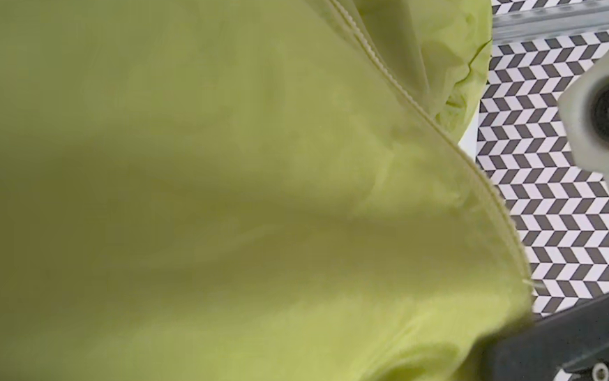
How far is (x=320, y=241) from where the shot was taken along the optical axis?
75mm

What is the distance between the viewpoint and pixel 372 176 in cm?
8.7

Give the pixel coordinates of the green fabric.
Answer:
(117, 185)

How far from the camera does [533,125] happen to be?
0.765m

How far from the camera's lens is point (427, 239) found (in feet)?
0.281

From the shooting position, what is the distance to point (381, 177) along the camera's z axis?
0.088 meters

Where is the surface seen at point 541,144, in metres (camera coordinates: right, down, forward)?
(0.404, -0.071, 0.754)

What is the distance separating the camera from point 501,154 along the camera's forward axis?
79.3 cm

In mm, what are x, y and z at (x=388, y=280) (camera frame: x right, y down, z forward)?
(14, 14, 74)

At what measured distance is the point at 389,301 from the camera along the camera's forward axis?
73 mm

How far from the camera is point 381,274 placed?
0.243ft
